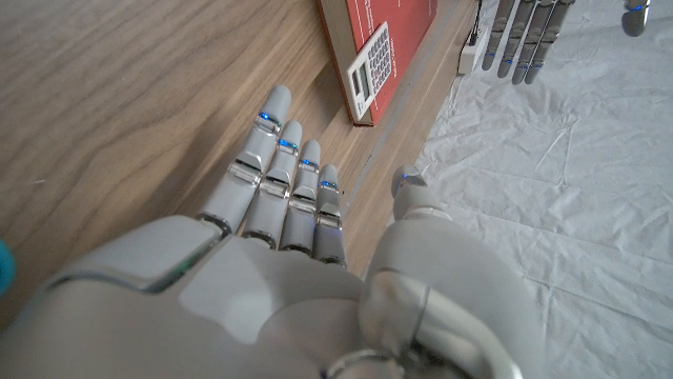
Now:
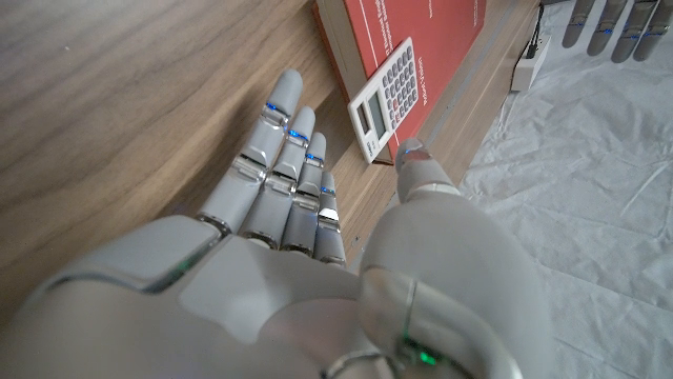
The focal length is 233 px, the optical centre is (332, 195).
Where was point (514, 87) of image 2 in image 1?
[460, 71]
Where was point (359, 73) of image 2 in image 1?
[350, 47]
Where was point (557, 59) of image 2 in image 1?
hidden
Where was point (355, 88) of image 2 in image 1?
[349, 59]
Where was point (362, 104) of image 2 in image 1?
[355, 71]
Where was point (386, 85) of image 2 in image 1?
[370, 58]
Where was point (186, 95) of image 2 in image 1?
[234, 57]
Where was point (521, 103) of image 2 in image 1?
[465, 85]
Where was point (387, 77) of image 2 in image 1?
[371, 51]
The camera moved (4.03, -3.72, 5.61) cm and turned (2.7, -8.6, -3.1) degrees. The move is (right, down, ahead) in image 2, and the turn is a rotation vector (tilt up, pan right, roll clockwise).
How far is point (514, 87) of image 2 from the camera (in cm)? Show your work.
Match in image 1: (460, 71)
Lens distortion: small, but non-square pixels can throw off triangulation
Depth by eye: about 69.2 cm
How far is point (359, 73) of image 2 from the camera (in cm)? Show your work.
Match in image 1: (350, 47)
Lens distortion: small, but non-square pixels can throw off triangulation
Depth by eye: about 18.2 cm
